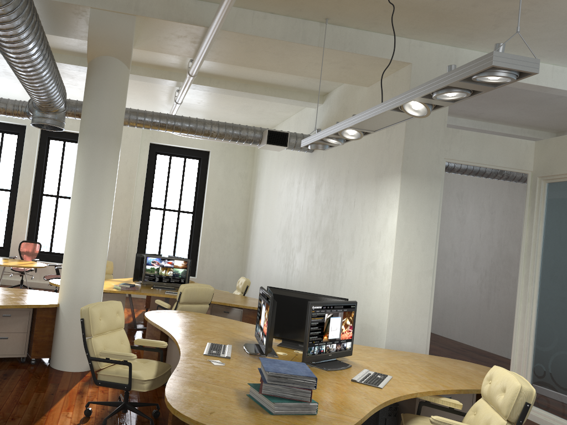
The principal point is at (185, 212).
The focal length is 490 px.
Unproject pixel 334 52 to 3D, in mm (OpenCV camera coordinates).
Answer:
(1815, -1956, 5992)

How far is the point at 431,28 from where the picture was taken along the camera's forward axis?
5730mm

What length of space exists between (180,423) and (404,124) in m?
4.69

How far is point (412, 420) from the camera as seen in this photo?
376 cm

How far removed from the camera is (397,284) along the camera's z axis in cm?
594

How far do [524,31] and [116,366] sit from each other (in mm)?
5716

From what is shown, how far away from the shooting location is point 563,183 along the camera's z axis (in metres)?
5.87

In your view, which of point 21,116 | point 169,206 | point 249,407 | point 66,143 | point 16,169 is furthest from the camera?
point 169,206

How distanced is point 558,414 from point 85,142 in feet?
20.5

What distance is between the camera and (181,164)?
68.1ft

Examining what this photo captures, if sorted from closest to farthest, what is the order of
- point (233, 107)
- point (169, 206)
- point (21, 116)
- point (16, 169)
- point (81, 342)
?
point (81, 342) → point (21, 116) → point (233, 107) → point (16, 169) → point (169, 206)

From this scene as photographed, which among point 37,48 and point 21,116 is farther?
point 21,116

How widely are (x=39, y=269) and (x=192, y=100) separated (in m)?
5.62

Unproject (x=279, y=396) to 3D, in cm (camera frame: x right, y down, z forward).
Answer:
(57, 111, 296)

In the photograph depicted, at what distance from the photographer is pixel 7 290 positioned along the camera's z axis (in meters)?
6.36

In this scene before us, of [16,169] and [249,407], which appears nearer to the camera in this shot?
[249,407]

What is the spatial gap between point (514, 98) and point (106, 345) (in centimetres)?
738

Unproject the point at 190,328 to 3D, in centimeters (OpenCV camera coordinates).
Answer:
(5, 123, 520)

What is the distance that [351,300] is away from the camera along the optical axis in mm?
6834

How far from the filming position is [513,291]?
9.90 metres

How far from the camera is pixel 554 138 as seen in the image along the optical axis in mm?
5980

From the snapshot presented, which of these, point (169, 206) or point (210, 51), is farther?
point (169, 206)

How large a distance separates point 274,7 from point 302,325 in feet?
11.7
